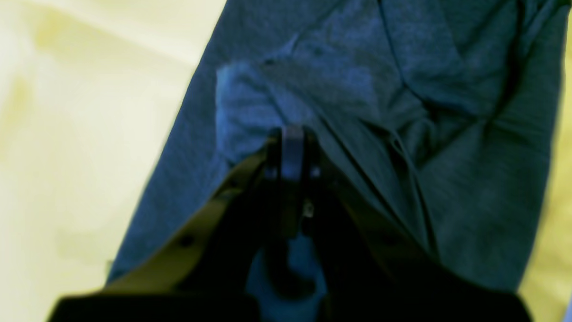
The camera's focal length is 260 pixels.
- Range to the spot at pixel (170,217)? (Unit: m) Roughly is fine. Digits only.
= 0.14
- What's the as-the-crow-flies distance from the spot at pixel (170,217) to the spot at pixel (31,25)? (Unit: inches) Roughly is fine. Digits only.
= 5
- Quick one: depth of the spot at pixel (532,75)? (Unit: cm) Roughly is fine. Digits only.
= 18
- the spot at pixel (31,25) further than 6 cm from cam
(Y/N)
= Y
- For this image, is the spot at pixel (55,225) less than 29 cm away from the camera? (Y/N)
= Y
